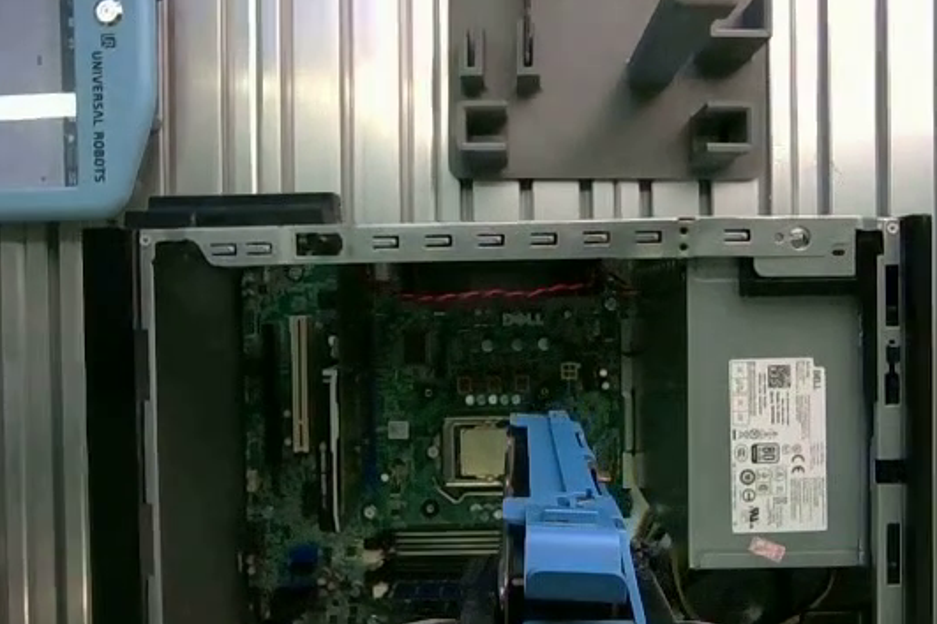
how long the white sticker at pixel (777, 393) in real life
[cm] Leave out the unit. 8
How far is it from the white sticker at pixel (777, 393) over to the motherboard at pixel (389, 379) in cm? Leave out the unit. 24
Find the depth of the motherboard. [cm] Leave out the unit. 45
